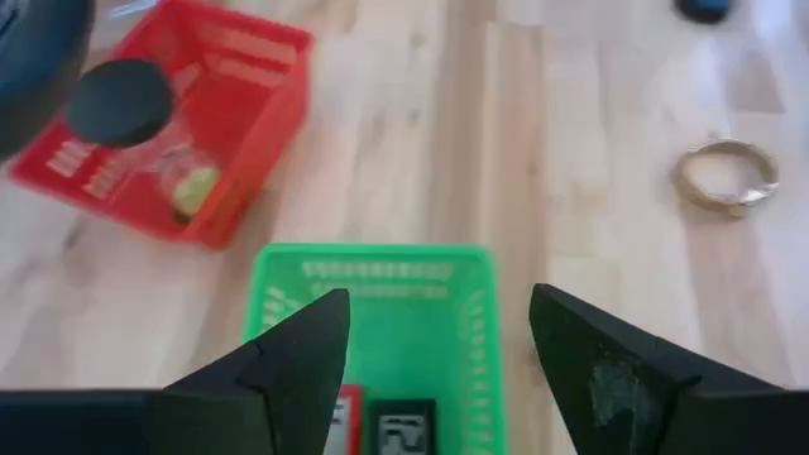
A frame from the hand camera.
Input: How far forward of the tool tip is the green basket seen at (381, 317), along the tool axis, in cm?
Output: around 11.0 cm
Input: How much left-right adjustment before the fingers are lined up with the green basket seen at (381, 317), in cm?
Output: left by 2.6 cm
